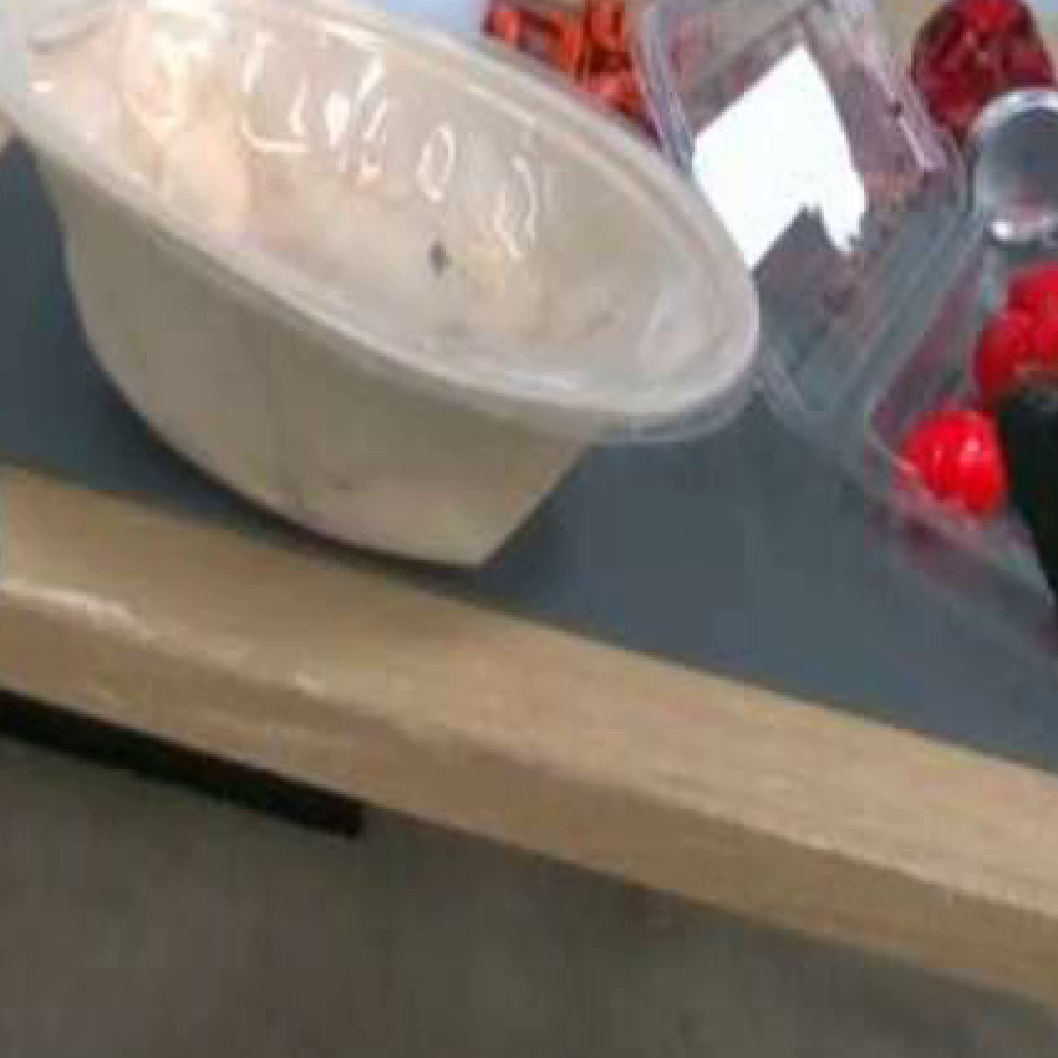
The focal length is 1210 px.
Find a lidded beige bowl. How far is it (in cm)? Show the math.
Pixel: (339, 227)
Edges: (193, 464), (439, 34)
Span in the image = √((439 − 193)² + (464 − 34)²) = 495 px
Actual span ≈ 12.4 cm
Distance = focal length × actual span ÷ span in the image = 1210 × 12.4 ÷ 495 = 30.3 cm
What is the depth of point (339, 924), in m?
1.08
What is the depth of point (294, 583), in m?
0.27
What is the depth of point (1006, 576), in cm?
29.5
